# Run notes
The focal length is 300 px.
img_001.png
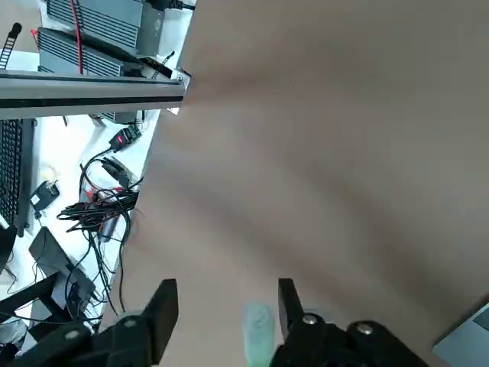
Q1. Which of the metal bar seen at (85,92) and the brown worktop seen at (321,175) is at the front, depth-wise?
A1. the metal bar

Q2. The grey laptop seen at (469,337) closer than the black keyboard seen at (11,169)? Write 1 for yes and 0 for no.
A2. 1

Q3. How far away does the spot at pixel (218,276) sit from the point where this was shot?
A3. 64.4 centimeters

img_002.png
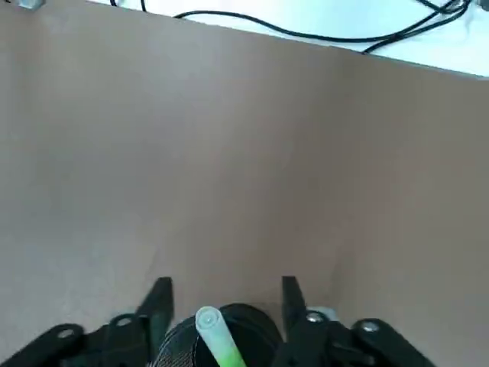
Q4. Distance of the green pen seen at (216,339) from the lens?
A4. 16.9 centimeters

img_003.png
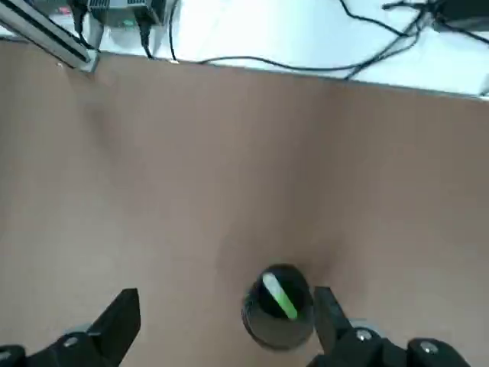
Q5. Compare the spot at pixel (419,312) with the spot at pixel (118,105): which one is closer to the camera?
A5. the spot at pixel (419,312)

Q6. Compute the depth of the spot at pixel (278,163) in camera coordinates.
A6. 47.2 centimeters

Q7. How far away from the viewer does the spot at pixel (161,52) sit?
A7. 53.6 centimeters

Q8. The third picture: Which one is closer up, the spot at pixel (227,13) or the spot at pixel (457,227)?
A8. the spot at pixel (457,227)

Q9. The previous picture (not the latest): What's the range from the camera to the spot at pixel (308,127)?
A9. 32.0 centimeters

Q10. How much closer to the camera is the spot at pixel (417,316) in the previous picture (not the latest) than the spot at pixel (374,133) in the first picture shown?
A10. 17.3 centimeters

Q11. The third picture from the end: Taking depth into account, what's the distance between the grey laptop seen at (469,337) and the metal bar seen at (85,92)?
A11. 64.2 centimeters

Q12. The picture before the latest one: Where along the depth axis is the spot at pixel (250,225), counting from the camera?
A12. 29.3 centimeters

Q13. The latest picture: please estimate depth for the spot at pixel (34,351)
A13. 51.7 centimeters

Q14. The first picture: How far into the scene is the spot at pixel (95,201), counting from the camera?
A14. 76.0 centimeters

